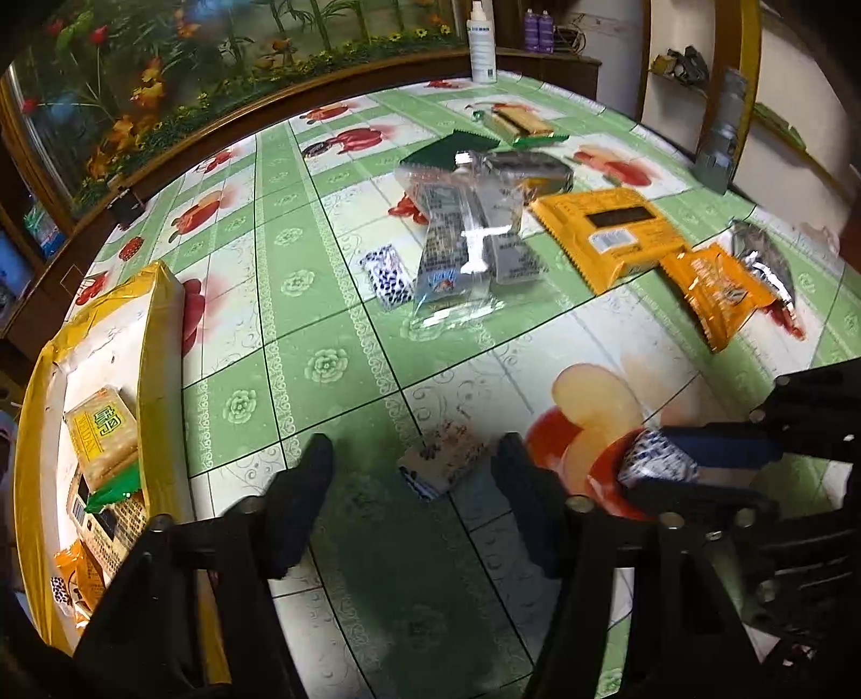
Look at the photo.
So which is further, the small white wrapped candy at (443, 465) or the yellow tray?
yellow tray
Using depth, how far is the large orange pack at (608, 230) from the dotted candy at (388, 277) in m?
0.132
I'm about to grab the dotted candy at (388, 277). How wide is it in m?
0.019
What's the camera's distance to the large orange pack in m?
0.162
